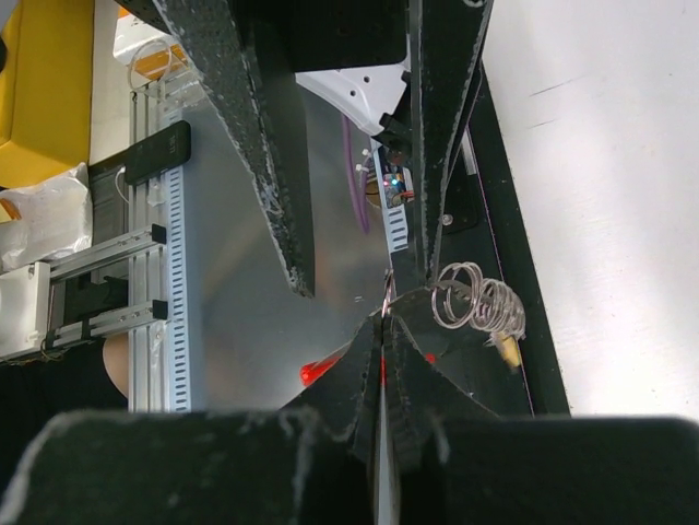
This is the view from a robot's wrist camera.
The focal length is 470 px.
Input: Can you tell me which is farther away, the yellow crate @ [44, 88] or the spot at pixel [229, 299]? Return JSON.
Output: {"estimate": "yellow crate @ [44, 88]"}
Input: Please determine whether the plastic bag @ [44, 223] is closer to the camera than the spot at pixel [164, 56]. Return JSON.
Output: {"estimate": false}
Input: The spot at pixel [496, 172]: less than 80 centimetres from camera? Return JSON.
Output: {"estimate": true}
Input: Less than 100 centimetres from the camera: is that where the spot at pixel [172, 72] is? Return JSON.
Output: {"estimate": true}
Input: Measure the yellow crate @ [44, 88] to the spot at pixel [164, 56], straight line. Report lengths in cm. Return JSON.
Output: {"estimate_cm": 133.6}
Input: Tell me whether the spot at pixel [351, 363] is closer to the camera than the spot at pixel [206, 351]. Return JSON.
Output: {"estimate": true}
